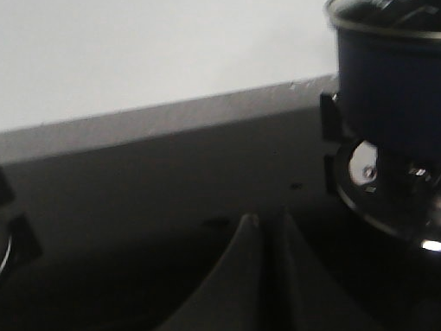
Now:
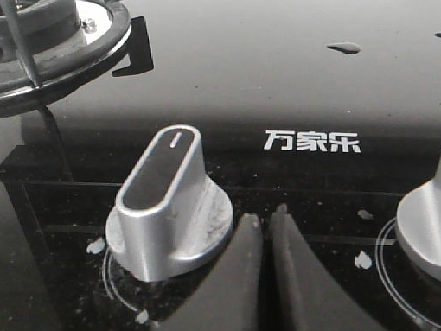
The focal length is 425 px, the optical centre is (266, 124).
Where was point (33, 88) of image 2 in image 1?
out of view
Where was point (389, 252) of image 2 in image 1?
out of view
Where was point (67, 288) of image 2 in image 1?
out of view
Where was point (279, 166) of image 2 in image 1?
out of view
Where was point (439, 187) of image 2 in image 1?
out of view
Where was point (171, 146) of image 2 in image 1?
out of view
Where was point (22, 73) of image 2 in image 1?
out of view
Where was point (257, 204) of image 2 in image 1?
out of view
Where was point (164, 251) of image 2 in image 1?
out of view
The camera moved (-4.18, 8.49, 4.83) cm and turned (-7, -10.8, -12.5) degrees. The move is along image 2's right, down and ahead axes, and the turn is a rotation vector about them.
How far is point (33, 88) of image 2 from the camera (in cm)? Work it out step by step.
Same point in image 1: out of view, so can't triangulate
Estimated depth: about 25.2 cm
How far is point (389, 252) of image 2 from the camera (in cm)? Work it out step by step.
Same point in image 1: out of view, so can't triangulate
Estimated depth: about 15.8 cm
